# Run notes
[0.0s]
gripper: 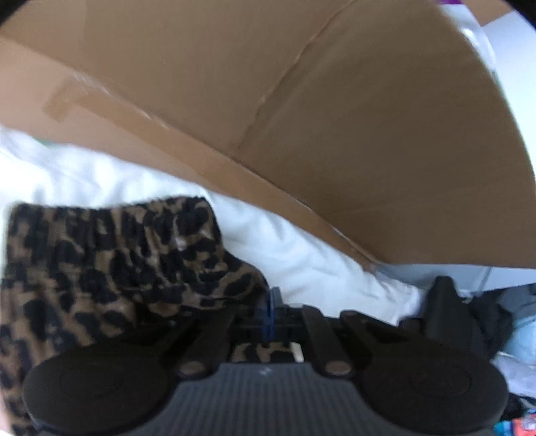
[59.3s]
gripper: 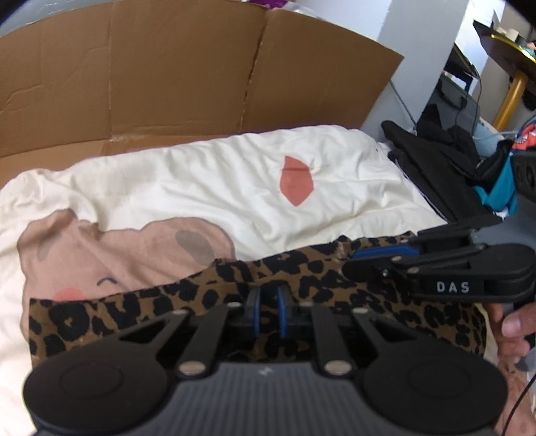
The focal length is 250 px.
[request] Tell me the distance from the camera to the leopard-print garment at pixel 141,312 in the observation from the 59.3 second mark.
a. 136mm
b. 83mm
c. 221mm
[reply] a
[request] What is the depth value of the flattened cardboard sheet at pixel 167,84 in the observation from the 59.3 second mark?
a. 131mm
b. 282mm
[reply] b
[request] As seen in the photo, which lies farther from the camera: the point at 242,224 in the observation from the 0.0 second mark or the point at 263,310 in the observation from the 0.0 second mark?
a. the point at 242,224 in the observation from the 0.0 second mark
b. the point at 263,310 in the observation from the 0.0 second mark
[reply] a
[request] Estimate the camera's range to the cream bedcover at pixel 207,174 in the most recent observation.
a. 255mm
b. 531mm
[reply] a
